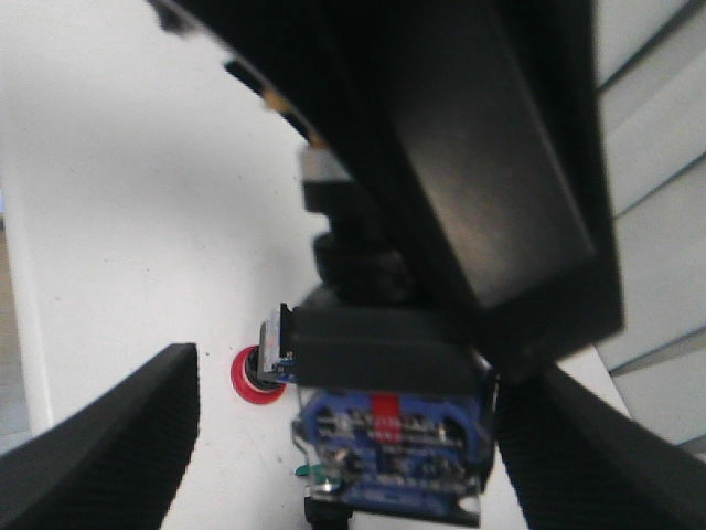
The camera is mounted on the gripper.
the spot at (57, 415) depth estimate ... 0.277 m.
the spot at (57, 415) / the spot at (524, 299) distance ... 0.271 m.
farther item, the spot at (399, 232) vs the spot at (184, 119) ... The spot at (184, 119).
